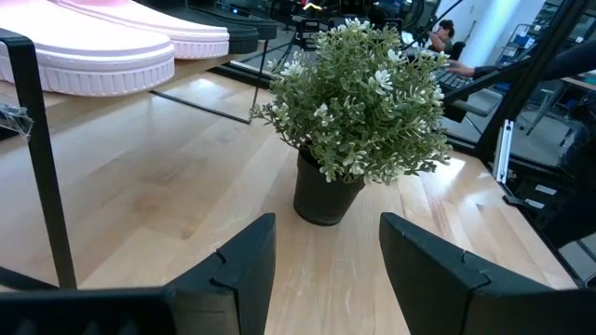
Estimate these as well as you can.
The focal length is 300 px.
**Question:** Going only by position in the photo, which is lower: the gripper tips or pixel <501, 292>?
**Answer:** pixel <501, 292>

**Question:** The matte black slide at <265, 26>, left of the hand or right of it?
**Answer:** left

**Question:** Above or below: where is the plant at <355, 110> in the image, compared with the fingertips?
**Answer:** above

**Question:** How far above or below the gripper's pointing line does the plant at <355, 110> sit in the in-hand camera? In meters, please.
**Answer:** 0.012 meters up

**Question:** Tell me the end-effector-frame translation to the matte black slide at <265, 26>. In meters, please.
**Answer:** 0.063 meters to the left, 0.104 meters up and 0.396 meters forward

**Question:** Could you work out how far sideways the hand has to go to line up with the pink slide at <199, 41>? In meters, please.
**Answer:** 0.100 meters to the left

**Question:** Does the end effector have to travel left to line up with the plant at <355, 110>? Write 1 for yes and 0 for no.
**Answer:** 0

